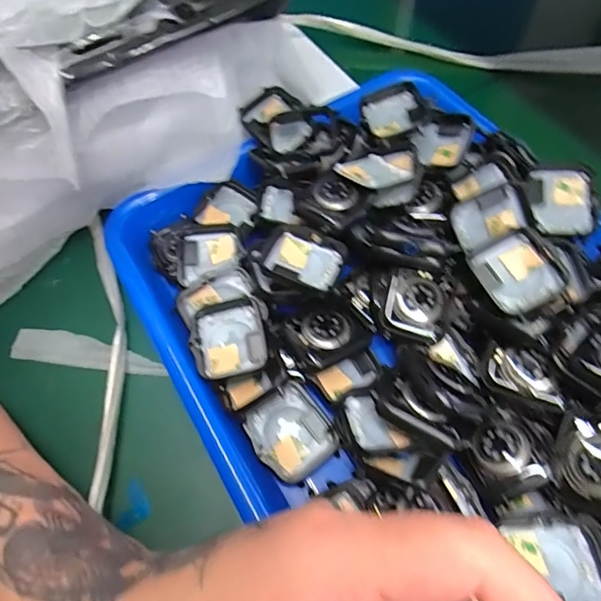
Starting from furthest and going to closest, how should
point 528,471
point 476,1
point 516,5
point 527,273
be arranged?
1. point 516,5
2. point 476,1
3. point 527,273
4. point 528,471

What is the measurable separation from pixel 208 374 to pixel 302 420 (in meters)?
0.05

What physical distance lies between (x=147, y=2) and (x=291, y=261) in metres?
0.14

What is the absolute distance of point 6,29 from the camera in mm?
208

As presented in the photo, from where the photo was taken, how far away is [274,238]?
10.55 inches

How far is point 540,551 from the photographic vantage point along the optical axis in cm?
19.7

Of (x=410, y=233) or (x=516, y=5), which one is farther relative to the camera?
(x=516, y=5)

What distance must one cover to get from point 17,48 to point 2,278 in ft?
0.48

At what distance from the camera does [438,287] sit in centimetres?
25.3

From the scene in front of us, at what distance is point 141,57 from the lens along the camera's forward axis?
0.24m

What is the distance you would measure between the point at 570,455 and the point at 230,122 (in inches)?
10.30

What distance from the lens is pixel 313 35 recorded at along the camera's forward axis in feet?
1.32

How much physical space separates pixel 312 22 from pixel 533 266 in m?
0.29

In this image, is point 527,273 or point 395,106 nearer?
point 527,273

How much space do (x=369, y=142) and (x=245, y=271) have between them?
0.11 m

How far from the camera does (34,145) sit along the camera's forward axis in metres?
0.24

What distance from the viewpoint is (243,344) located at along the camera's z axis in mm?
258

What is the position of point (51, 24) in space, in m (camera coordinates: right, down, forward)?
(-0.112, -0.124, 0.215)

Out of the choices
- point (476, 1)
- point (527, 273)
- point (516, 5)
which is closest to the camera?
point (527, 273)

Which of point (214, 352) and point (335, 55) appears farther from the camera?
point (335, 55)

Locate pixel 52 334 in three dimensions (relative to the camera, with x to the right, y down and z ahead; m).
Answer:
(-0.149, 0.021, 0.288)

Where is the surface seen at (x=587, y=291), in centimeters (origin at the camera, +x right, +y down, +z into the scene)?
(13.8, -0.4, 23.1)

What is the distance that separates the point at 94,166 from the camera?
0.921 ft
